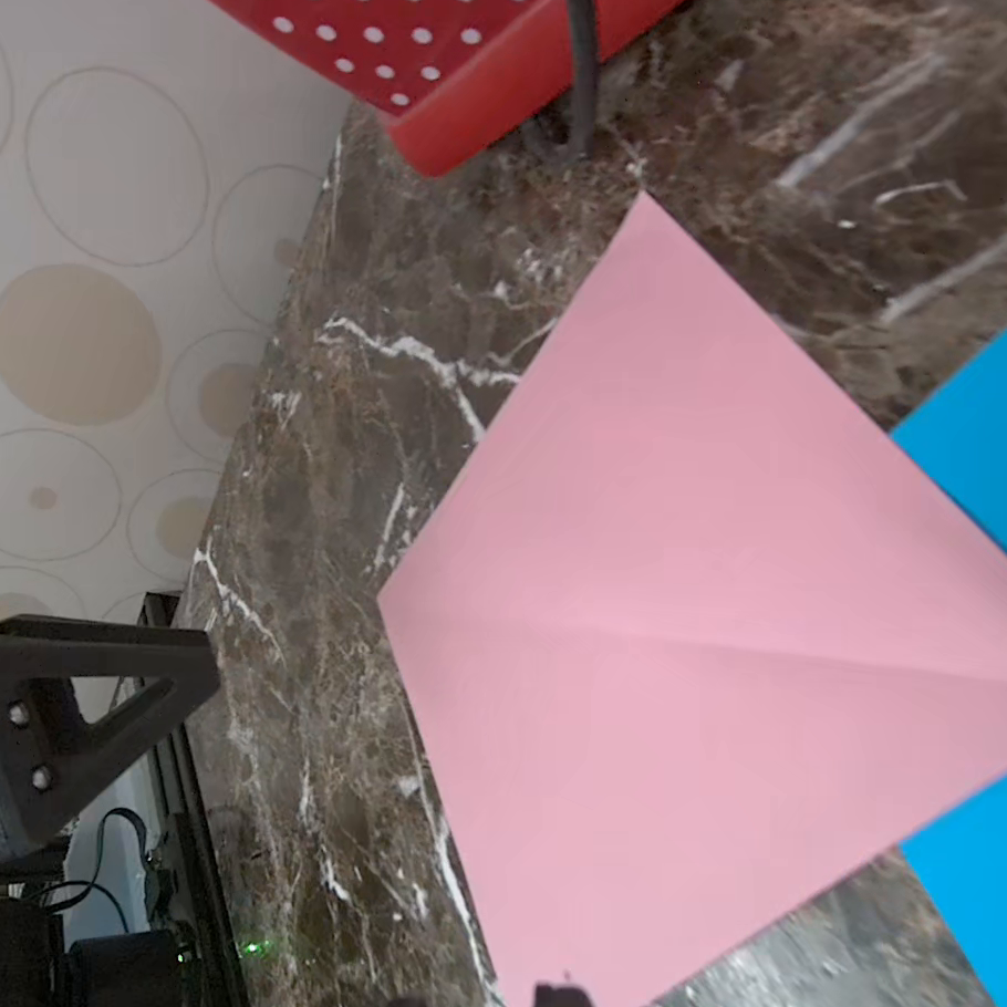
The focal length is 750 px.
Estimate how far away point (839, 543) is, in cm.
17.8
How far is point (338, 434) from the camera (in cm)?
38.9
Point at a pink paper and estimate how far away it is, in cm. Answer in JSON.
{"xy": [726, 653], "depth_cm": 19.8}
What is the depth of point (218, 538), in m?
0.52
